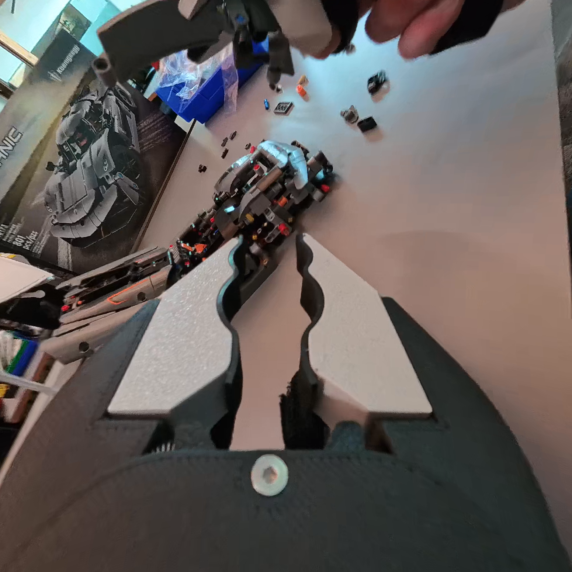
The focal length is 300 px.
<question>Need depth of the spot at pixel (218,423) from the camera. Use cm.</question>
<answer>Around 22.3 centimetres</answer>
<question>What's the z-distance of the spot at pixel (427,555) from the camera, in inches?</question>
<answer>Around 1.8 inches</answer>
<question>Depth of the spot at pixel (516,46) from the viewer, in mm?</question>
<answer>Around 197 millimetres</answer>
